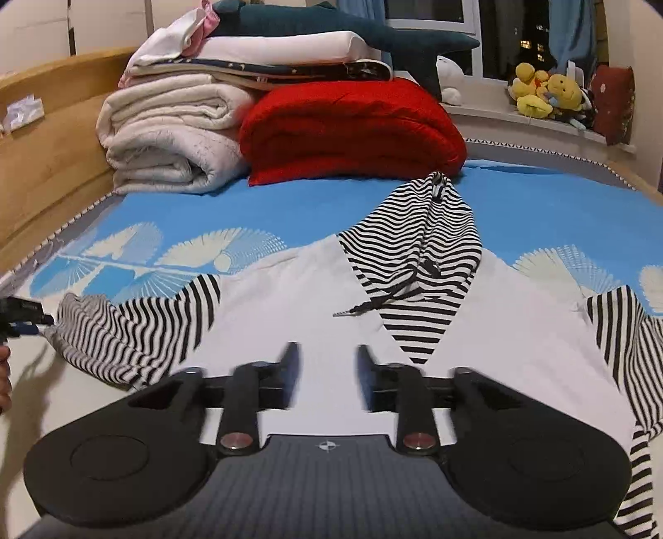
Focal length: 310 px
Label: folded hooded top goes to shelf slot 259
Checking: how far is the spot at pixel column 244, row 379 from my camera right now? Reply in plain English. Close to 8.6 centimeters.
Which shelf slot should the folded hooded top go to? Slot 259
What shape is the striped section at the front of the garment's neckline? It is a V shape that narrows to a point toward the bottom.
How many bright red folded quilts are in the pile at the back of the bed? Just one
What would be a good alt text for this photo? A white top with black-and-white striped sleeves and hood lies spread on a bed in front of a robot gripper, with folded bedding stacked behind.
